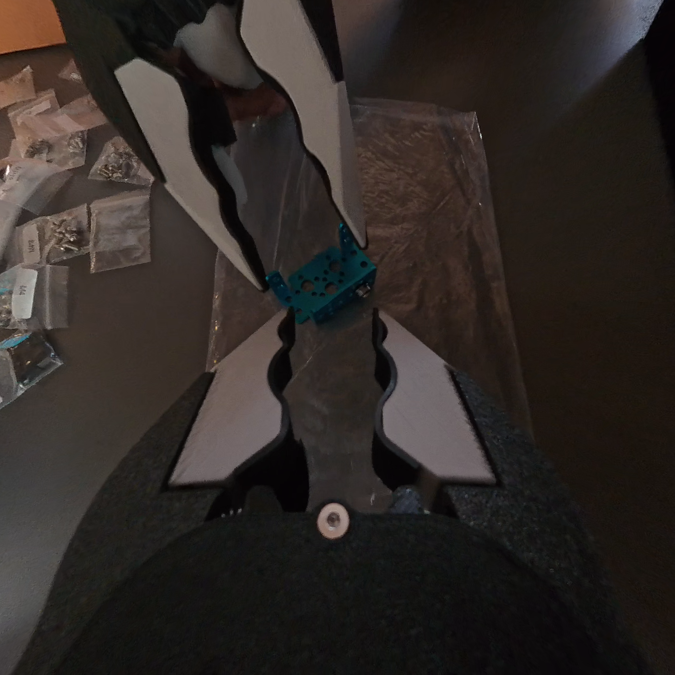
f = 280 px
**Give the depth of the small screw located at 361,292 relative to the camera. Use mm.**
160 mm

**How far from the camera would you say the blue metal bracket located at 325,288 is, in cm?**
16.4 cm

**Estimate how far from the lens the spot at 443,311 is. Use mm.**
165 mm

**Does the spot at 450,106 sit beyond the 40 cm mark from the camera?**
No

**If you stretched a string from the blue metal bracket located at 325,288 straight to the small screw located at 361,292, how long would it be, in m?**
0.021 m

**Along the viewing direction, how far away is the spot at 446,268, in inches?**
6.7 in

